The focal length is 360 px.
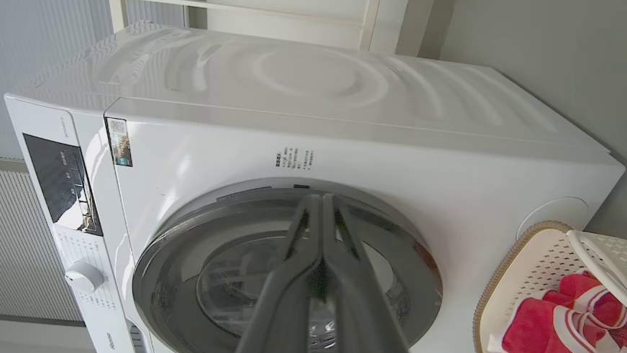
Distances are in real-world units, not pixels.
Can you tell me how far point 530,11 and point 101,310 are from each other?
99.8 centimetres

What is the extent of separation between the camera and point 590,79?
55.8cm

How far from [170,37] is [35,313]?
6.640 feet

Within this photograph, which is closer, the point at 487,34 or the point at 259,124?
the point at 259,124

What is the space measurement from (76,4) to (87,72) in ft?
3.032

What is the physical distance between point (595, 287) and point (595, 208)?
0.413 feet

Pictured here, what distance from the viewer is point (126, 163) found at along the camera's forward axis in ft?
1.446

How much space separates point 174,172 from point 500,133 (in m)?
0.434

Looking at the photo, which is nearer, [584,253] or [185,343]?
[584,253]

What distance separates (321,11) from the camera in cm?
111.7

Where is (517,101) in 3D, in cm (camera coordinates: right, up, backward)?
(33.7, 12.4, -57.8)

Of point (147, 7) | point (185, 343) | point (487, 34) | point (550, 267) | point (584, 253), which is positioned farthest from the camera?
point (147, 7)

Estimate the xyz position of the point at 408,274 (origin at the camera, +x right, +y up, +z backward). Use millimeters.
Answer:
(136, -140, -523)

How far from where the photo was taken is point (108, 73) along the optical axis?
465 millimetres

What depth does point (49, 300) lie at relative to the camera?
1842 mm

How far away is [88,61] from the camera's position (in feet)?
1.606

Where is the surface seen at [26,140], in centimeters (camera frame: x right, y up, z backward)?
(-35.1, 4.3, -41.6)

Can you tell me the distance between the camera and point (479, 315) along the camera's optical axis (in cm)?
55.3

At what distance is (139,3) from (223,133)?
3.121 ft

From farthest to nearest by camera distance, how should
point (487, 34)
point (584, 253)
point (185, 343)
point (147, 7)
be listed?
point (147, 7)
point (487, 34)
point (185, 343)
point (584, 253)

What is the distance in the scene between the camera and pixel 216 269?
1.802 feet

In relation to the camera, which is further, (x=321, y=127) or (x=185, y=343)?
(x=185, y=343)

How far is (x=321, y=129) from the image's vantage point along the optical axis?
0.427 metres
